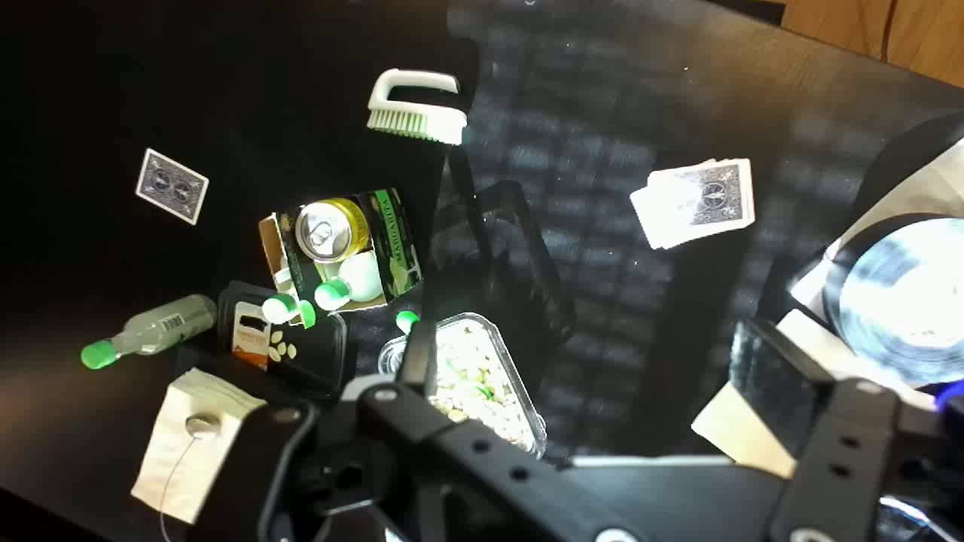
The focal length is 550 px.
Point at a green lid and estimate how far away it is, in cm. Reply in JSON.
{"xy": [99, 354], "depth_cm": 55.9}
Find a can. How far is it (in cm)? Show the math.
Location: (333, 235)
Edges: (298, 243), (364, 216)
Span in the image = sqrt((364 - 298)^2 + (243 - 216)^2) = 71 px
Actual span ≈ 6.4 cm
Depth = focal length * actual span / span in the image = 550 * 6.4 / 71 = 49.6 cm
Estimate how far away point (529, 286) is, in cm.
62.5
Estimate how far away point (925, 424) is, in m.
0.11
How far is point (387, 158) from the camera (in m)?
0.63
